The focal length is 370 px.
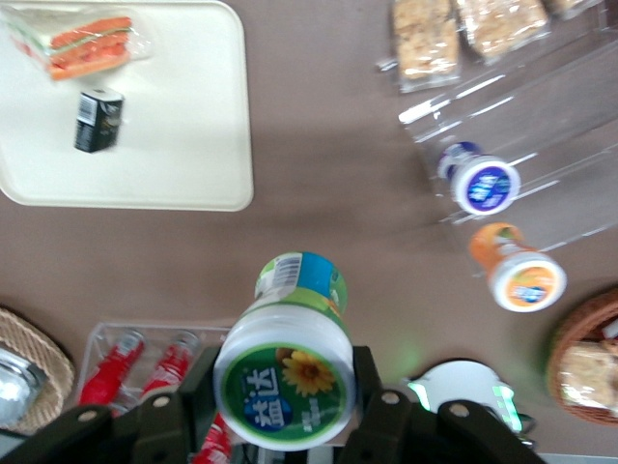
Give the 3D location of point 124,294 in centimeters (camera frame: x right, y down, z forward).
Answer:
(-32.7, 10.7, 63.9)

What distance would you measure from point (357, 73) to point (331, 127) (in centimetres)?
7.3

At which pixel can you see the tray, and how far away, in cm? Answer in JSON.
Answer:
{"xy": [182, 125], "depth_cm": 50.4}

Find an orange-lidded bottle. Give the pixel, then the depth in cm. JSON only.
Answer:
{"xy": [522, 278], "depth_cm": 31.9}

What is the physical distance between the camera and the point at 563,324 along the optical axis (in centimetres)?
61.8

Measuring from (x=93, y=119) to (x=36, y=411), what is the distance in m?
0.637

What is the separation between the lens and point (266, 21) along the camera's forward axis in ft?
1.465

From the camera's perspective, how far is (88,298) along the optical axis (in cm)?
64.6

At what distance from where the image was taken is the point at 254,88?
481 mm

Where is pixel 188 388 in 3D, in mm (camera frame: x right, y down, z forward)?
(-38, 48, 114)

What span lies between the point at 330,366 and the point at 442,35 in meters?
0.397

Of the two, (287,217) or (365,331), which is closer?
(287,217)

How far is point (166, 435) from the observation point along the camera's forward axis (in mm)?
87

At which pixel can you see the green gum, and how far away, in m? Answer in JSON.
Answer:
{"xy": [285, 372], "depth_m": 0.133}

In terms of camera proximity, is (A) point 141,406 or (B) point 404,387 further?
(B) point 404,387

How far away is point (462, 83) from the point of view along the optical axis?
46.3 cm

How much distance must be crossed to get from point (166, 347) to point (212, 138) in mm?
389

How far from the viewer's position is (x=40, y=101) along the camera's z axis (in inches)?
19.63

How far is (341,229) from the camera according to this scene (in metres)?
0.564

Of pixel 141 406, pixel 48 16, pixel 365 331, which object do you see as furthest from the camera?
pixel 365 331
